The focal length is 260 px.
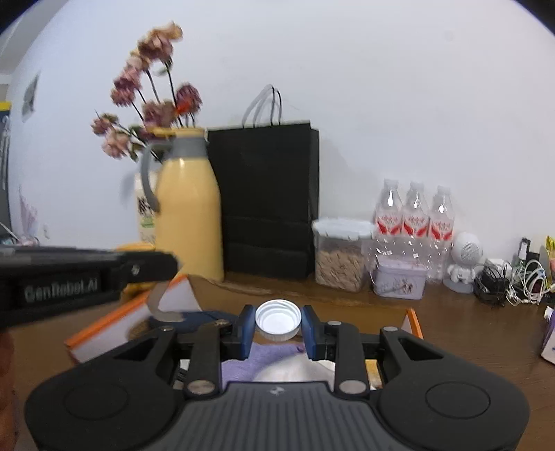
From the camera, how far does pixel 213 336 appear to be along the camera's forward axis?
0.282 feet

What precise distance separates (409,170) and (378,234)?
0.173 m

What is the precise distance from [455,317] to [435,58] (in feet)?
1.933

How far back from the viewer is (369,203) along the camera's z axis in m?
0.569

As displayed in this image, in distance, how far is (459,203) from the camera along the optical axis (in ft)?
1.619

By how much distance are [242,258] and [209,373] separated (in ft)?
1.698

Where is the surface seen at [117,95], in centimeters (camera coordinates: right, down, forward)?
(-40.3, -38.9, 46.6)

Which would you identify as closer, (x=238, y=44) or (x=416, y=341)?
(x=416, y=341)

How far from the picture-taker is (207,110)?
62.7 centimetres

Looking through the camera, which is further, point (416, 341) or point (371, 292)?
point (371, 292)

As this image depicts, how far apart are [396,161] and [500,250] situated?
0.365 m

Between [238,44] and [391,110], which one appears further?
[238,44]

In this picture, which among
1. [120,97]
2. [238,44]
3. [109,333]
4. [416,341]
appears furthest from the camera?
[238,44]

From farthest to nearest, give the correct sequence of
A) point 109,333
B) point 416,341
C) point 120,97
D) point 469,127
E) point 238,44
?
1. point 238,44
2. point 120,97
3. point 469,127
4. point 109,333
5. point 416,341

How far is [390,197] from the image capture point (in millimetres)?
526

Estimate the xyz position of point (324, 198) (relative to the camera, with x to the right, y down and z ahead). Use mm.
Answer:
(111, -124, 601)

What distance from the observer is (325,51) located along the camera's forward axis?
0.487 metres

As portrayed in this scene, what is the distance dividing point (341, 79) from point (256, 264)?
1.583ft

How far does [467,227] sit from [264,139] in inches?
20.28

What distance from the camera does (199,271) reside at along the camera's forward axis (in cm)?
47.9

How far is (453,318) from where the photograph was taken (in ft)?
1.247

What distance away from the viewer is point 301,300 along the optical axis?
330 millimetres

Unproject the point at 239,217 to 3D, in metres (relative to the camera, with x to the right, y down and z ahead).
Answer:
(-0.085, -0.072, 0.561)
